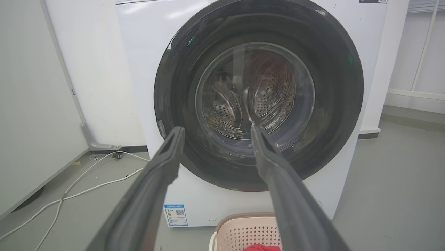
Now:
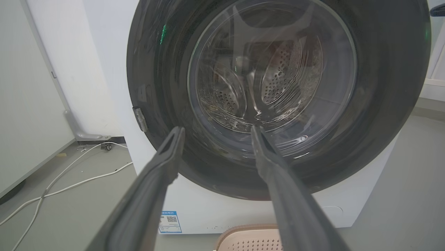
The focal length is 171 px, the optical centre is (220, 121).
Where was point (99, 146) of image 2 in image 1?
[111, 155]
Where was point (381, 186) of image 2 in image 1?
[362, 187]
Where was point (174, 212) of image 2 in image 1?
[182, 206]
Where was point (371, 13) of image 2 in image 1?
[318, 55]
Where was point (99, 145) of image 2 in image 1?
[110, 154]
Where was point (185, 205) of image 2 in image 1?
[191, 199]
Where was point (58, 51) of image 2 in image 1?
[79, 71]
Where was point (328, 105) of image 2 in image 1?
[300, 117]
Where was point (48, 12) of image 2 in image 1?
[72, 39]
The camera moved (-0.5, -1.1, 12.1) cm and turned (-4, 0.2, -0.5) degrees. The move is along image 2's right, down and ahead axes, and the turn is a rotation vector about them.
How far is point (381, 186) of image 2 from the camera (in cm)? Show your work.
In image 1: (362, 187)
Lens distortion: too large to triangulate
Depth ≈ 67.1 cm
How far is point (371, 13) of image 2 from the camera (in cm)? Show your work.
In image 1: (318, 55)
Lens distortion: too large to triangulate
Depth ≈ 23.5 cm
